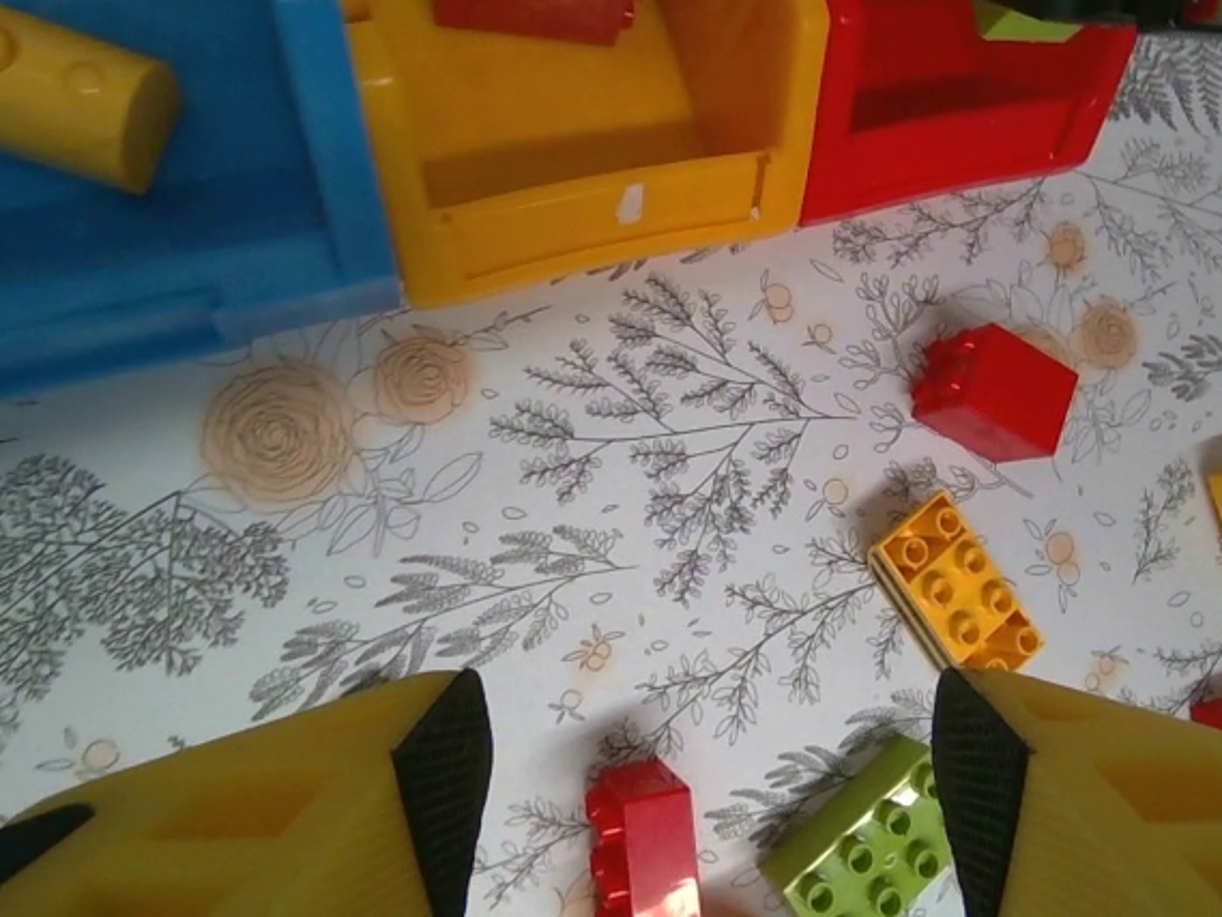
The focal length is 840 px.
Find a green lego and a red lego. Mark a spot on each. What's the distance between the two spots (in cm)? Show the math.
Green lego: at (868, 853), depth ≈ 24.6 cm
Red lego: at (645, 830), depth ≈ 21.9 cm
Difference in the image plane ≈ 6.8 cm
Depth difference = 24.6 - 21.9 = 2.7 cm
Total distance = √(difference in the image plane² + depth difference²) = √(6.8² + 2.7²) = 7.3 cm
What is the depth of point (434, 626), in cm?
24.0
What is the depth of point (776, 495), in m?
0.278
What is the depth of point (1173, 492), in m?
0.329
